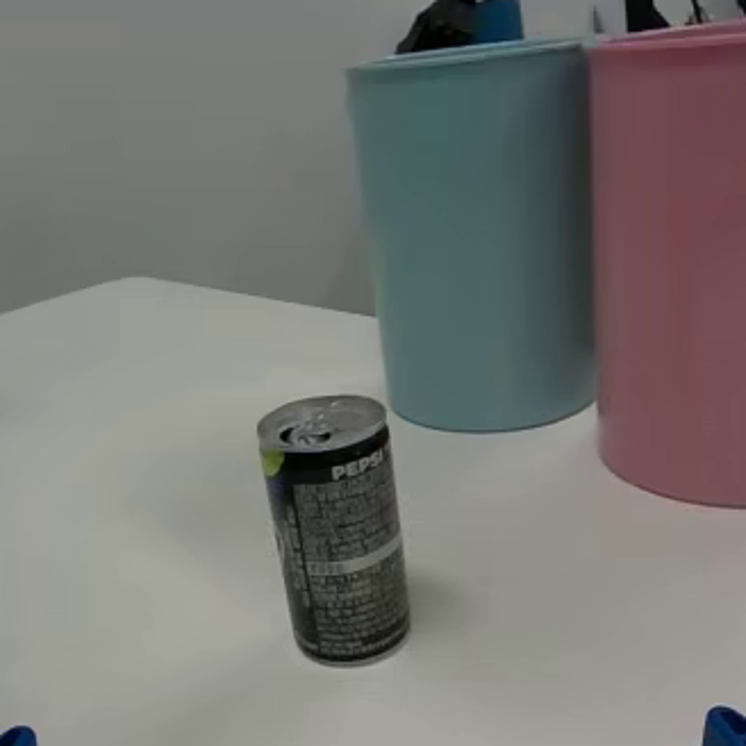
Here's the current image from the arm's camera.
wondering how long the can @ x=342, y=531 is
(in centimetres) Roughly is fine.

Looks like 11 cm.

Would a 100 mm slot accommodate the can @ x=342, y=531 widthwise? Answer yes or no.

yes

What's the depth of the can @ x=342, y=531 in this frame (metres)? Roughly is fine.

Estimated at 0.35 m.

